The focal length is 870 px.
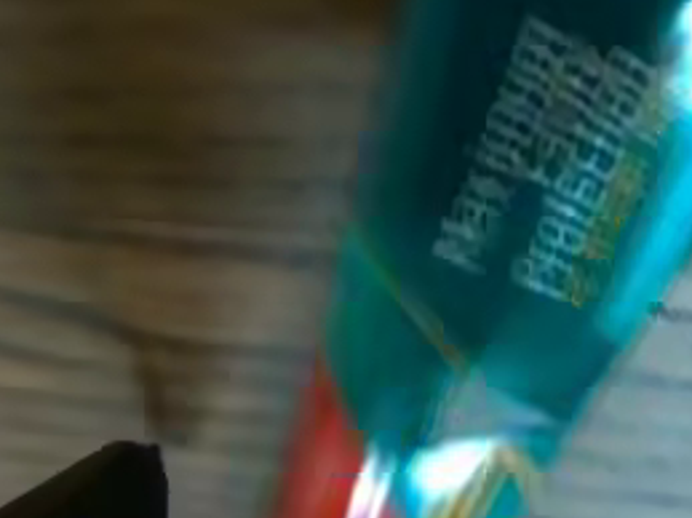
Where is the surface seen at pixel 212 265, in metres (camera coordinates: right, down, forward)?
(-0.013, 0.001, 0.093)

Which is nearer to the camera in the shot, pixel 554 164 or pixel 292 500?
pixel 554 164

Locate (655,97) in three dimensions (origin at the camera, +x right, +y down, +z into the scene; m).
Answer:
(0.023, -0.012, 0.060)

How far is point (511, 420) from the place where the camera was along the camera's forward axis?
7.5 cm

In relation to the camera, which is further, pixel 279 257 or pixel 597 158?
pixel 279 257

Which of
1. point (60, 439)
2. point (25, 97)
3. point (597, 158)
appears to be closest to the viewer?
point (597, 158)

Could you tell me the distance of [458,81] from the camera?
6.3 cm

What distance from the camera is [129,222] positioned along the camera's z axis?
0.092 meters

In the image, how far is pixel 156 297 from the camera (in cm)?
9.7

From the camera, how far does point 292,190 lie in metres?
0.085

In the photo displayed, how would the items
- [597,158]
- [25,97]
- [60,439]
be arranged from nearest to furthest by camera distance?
[597,158], [25,97], [60,439]

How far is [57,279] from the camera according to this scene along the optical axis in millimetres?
99

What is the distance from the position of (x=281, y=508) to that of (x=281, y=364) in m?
0.015

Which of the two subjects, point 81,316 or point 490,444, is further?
point 81,316

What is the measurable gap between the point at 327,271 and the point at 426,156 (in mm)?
27

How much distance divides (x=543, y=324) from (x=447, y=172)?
0.59 inches

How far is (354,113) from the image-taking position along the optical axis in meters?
0.079

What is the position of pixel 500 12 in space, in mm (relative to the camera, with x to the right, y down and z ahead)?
(11, -18, 60)

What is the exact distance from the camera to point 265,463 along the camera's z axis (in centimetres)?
10.8

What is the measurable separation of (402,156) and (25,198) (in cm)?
4.5

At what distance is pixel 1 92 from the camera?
0.284 ft

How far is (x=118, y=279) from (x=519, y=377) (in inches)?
1.80
